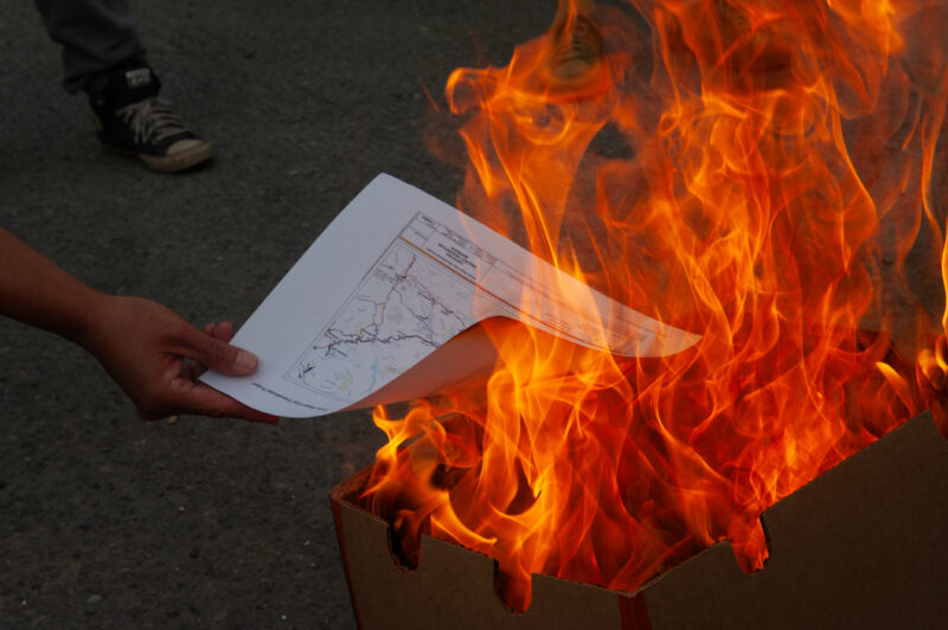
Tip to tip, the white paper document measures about 320 mm.
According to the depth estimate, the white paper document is 989 mm from the camera.
